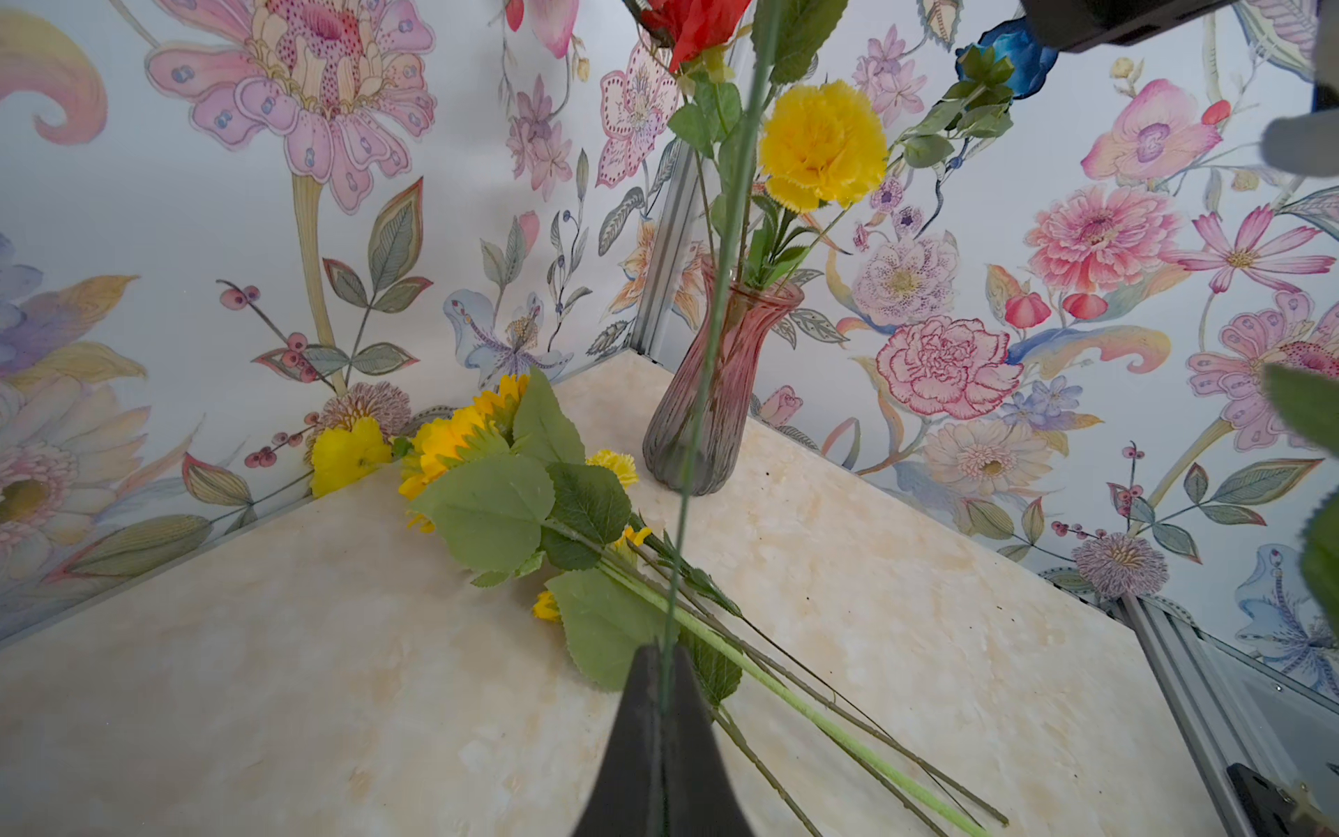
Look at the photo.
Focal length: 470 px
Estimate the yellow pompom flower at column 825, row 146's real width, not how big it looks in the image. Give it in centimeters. 6.8cm.
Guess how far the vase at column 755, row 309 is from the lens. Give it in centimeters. 39.9cm.
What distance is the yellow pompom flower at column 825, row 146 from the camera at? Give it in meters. 0.248m.
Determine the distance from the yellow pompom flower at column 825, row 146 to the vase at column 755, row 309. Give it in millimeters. 160mm.
